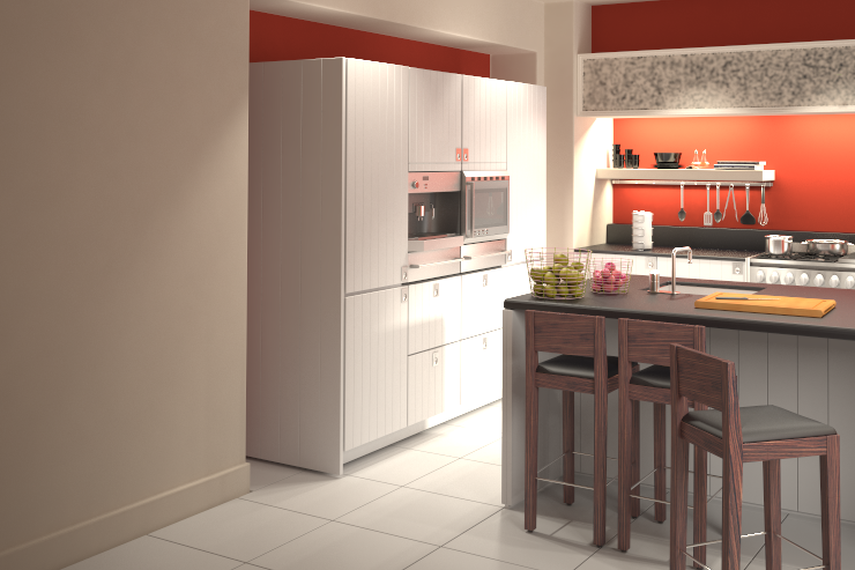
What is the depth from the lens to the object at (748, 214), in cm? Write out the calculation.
Opposite edges: (746, 185), (754, 224)
Physical span parallel to the image plane ≈ 32.1 cm
Span in pixels = √((754 − 746)² + (224 − 185)²) = 40 px
Focal length ≈ 1020 px
Depth = focal length × physical span ÷ span in pixels = 1020 × 32.1 ÷ 40 = 818.5 cm
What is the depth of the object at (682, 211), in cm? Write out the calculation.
Opposite edges: (708, 184), (708, 226)
Physical span parallel to the image plane ≈ 34.5 cm
Span in pixels = 226 − 184 = 42 px
Depth = focal length × physical span ÷ span in pixels = 1020 × 34.5 ÷ 42 = 837.9 cm
